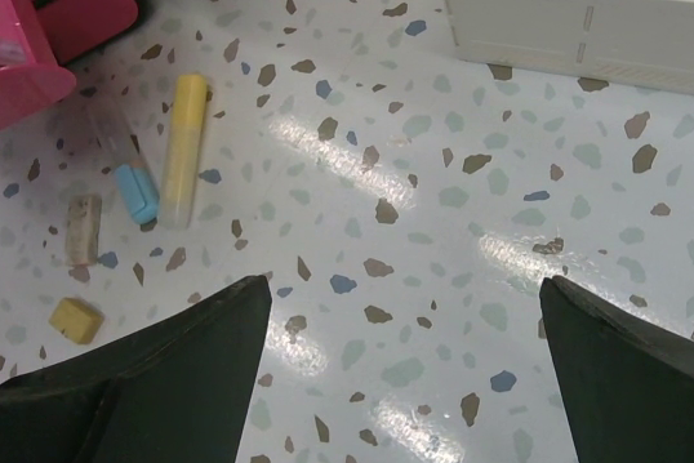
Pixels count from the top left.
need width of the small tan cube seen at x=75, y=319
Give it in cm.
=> 3.5 cm
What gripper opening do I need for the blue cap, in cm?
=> 2.3 cm
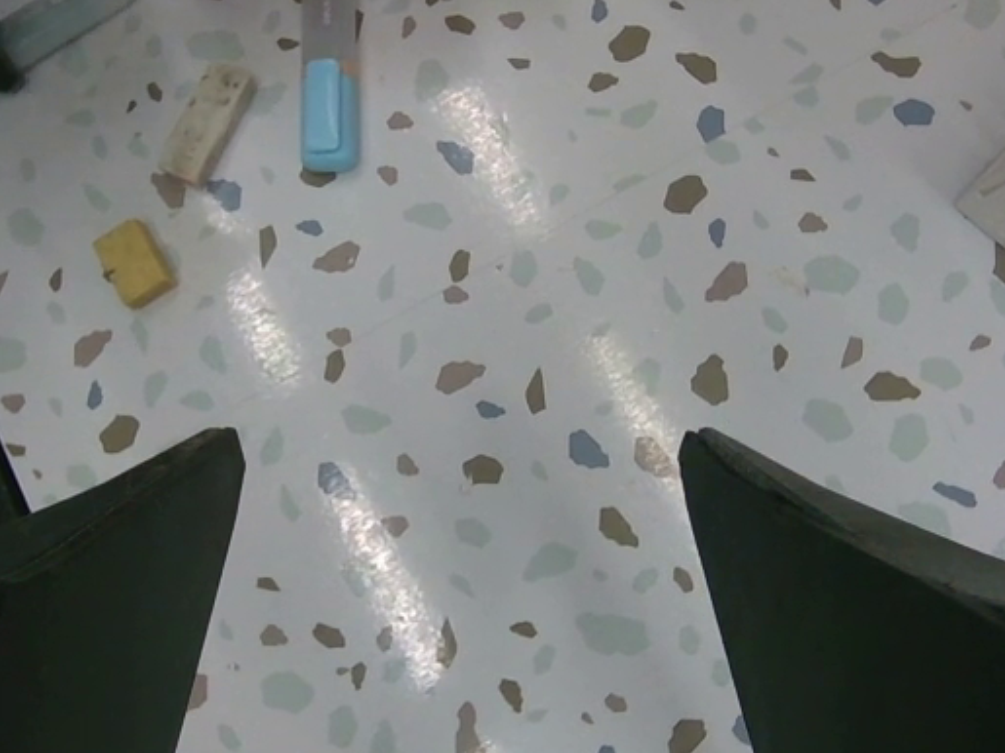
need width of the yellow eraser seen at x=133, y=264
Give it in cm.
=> 2.5 cm
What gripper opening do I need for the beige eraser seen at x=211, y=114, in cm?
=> 2.3 cm
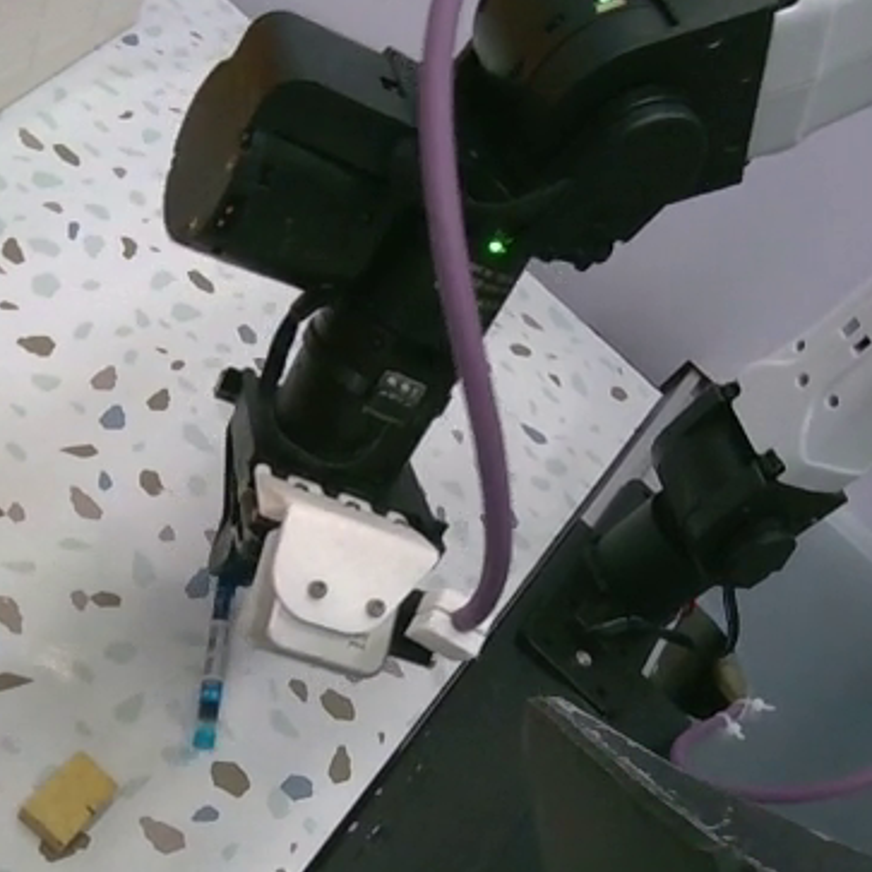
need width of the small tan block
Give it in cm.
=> 2.3 cm
